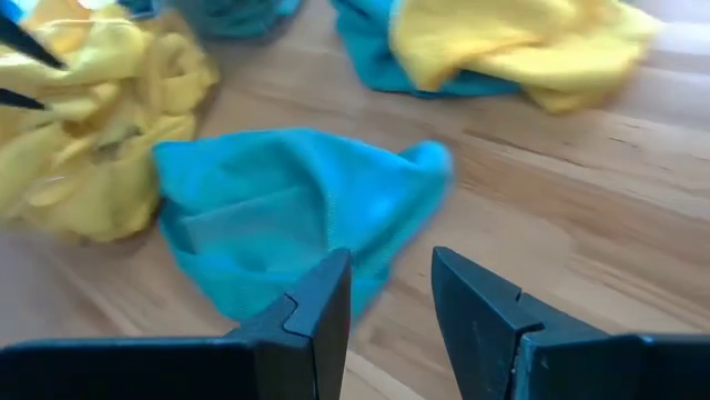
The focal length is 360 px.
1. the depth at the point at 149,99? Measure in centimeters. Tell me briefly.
It's about 32.2 cm away.
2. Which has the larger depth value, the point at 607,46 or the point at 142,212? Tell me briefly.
I think the point at 142,212.
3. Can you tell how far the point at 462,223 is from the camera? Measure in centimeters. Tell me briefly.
Depth: 24.7 cm.
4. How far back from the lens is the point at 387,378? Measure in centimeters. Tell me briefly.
I'd say 22.1 cm.
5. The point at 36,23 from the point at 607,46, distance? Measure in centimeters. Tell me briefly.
roughly 46.0 cm
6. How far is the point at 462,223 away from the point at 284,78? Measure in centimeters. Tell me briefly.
About 24.0 cm apart.
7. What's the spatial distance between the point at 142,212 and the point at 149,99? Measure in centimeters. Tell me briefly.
Somewhere around 10.2 cm.
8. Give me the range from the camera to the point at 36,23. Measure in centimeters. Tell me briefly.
It's 30.9 cm away.
